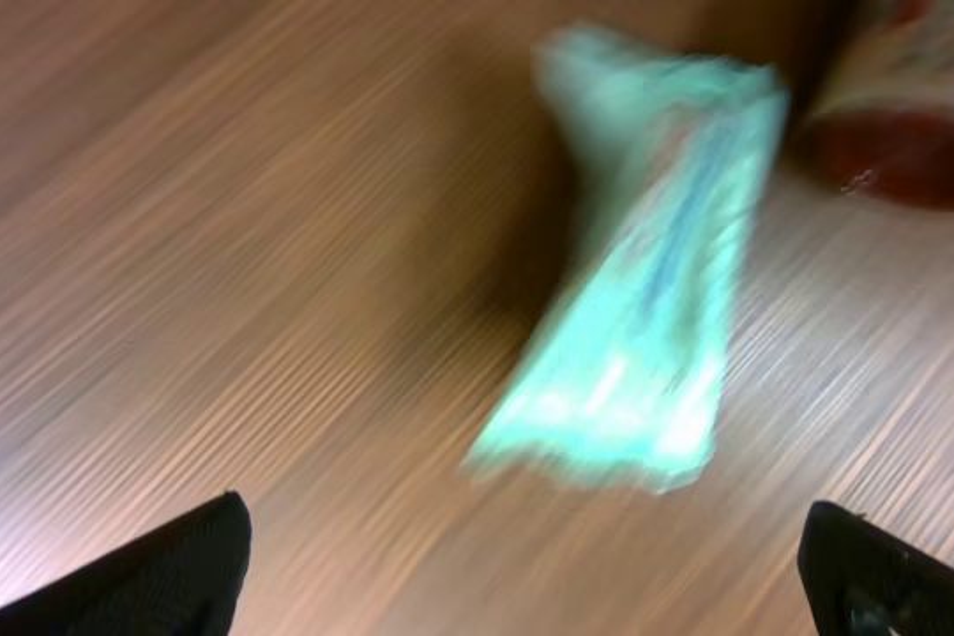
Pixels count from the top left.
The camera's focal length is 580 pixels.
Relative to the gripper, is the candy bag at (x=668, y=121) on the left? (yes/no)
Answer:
no
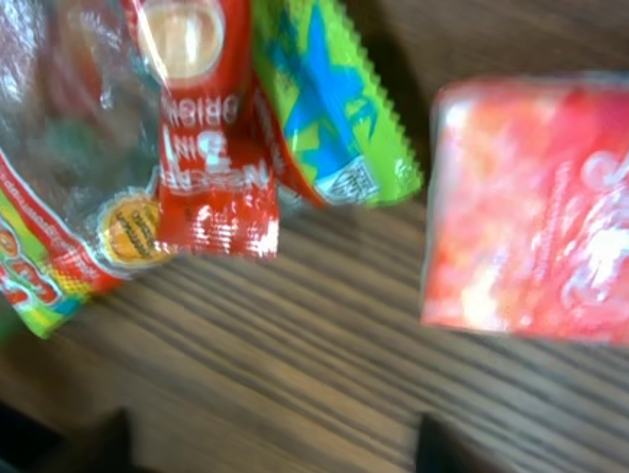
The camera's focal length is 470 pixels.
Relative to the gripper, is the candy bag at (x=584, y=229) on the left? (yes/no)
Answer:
no
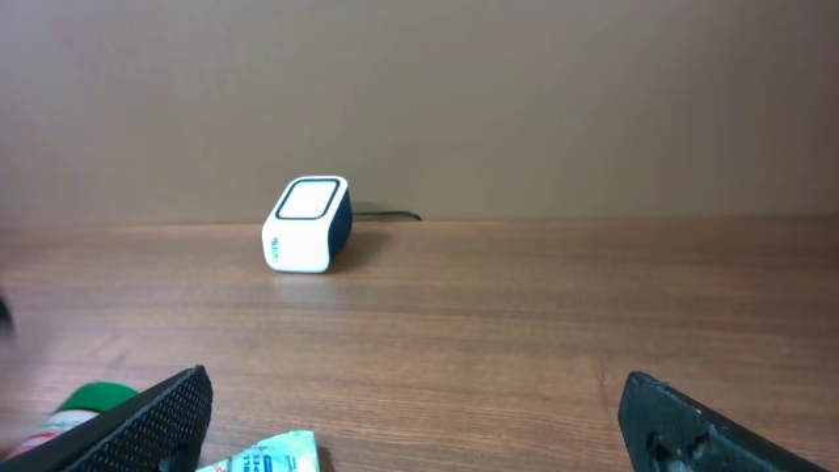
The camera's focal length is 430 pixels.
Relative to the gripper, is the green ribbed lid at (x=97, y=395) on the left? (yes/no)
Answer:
yes
